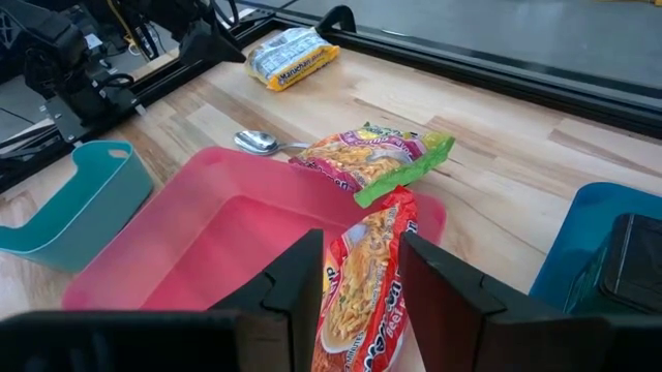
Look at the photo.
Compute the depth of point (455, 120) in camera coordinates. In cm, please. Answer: 39.6 cm
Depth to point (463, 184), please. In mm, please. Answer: 333 mm
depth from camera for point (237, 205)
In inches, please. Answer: 15.0 in
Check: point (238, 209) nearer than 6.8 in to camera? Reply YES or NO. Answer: NO
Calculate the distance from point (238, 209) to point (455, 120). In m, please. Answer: 0.271 m
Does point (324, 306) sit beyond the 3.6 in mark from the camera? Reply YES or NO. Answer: YES
